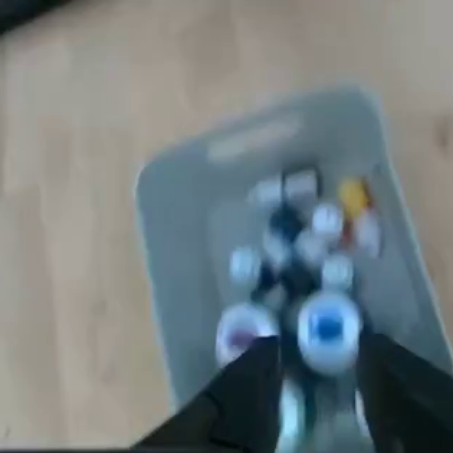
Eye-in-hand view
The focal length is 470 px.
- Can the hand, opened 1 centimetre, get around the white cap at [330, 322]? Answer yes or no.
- No
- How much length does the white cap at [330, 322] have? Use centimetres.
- Around 3.6 centimetres, longest side.
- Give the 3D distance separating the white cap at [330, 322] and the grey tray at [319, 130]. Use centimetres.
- Somewhere around 11.7 centimetres.
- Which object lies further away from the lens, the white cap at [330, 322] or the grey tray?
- Probably the grey tray.
